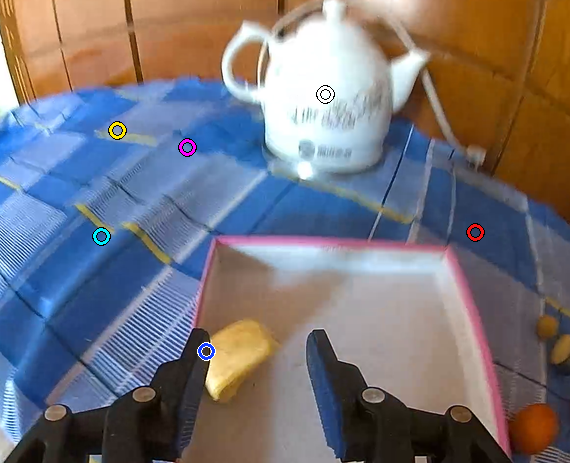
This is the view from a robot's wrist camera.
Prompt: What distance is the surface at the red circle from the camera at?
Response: 11.0 inches from the camera.

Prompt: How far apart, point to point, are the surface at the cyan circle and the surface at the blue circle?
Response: approx 8.2 inches

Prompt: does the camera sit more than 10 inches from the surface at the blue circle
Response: no

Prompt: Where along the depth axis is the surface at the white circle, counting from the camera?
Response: Depth: 10.6 inches.

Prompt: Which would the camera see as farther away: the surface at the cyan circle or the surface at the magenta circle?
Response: It would be the surface at the magenta circle.

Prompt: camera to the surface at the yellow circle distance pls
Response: Estimated at 16.6 inches.

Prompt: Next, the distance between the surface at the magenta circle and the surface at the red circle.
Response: I'd say 13.6 inches.

